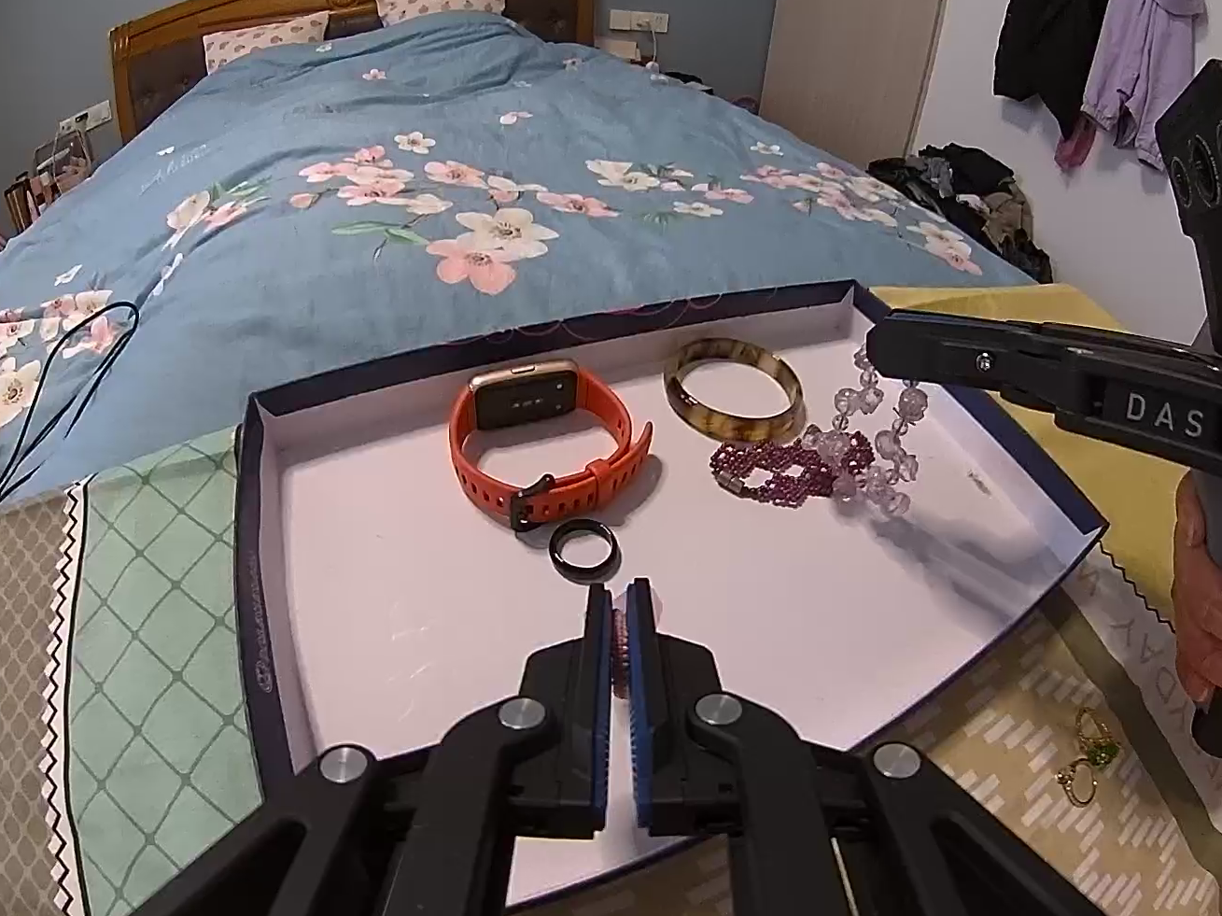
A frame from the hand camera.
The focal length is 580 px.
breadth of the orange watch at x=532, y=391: 67 mm
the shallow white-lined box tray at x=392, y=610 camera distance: 166 mm
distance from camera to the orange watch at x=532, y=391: 217 mm
